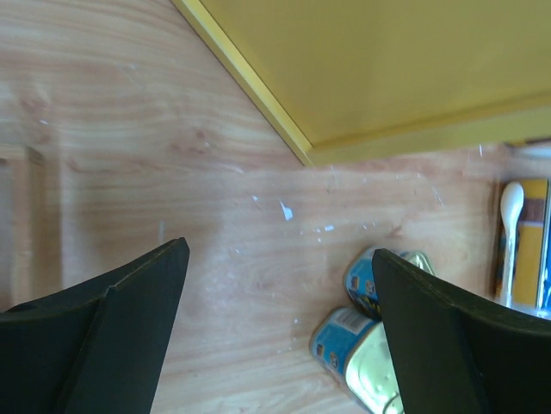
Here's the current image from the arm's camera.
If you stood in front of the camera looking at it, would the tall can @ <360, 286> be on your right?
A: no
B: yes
A: no

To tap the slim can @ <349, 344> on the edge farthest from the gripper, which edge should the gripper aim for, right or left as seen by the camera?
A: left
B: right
B: right

